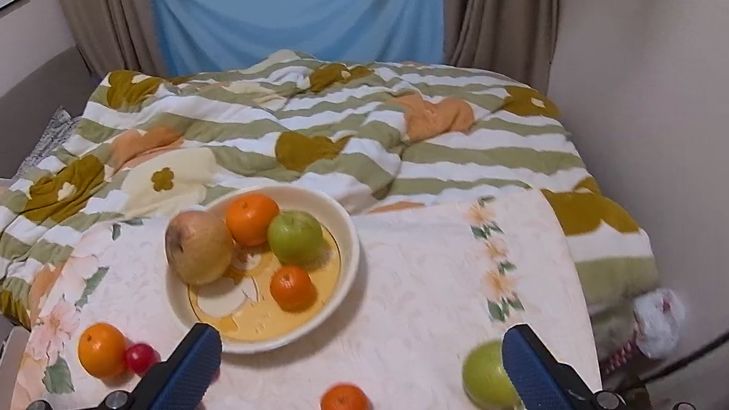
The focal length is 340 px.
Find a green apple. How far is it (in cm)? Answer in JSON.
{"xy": [293, 231], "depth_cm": 29.7}
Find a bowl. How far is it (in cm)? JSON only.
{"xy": [251, 293], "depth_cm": 30.7}
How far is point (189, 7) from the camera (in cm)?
112.7
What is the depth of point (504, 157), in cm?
72.3
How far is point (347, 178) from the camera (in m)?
0.607
